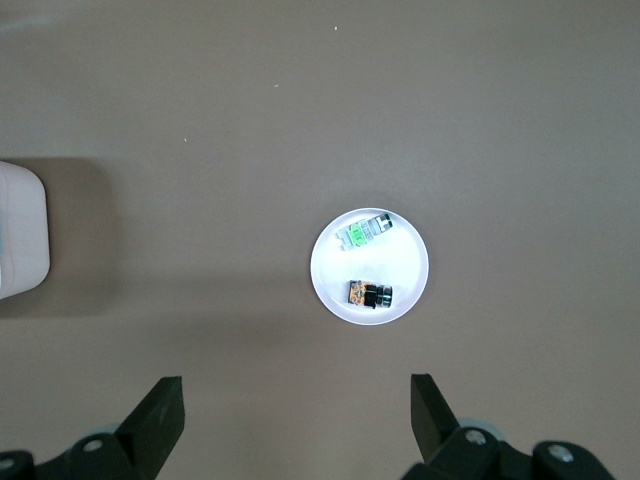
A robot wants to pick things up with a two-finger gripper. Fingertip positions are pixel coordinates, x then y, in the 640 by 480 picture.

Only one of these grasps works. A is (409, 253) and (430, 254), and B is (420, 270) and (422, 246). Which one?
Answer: A

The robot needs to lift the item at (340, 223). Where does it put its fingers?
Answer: [[320, 308], [338, 292]]

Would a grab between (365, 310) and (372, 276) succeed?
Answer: Yes

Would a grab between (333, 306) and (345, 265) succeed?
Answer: No

